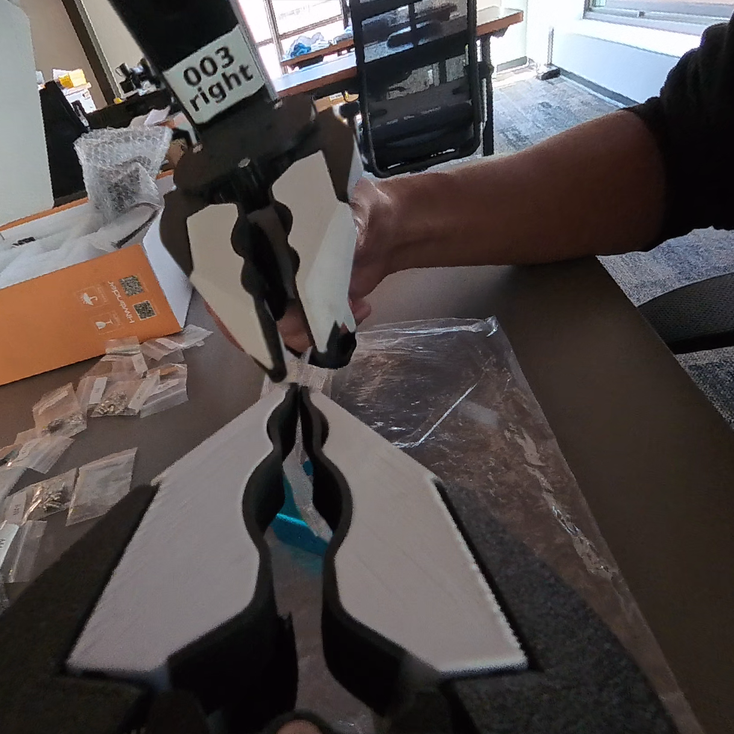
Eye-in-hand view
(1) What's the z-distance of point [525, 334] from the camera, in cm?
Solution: Roughly 34.9 centimeters
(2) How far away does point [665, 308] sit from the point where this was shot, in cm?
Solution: Roughly 48.9 centimeters
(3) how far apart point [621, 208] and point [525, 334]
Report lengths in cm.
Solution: Roughly 10.8 centimeters
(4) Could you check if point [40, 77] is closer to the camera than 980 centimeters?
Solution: Yes
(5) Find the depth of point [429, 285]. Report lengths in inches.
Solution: Roughly 17.1 inches
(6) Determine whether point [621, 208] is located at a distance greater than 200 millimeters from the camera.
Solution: Yes
